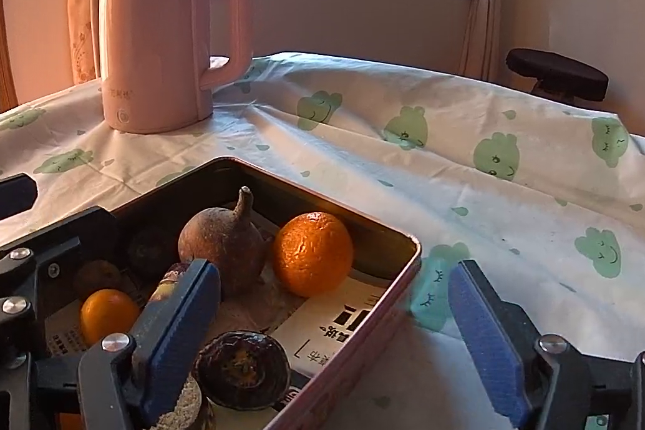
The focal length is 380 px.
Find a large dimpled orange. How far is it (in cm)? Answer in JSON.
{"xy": [312, 249], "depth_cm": 18.9}
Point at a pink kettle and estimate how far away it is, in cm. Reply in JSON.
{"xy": [159, 69], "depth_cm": 36.0}
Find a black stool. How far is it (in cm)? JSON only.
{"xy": [564, 80], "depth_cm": 163.0}
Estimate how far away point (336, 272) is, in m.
0.192
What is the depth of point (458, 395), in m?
0.149
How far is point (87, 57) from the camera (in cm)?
80.3
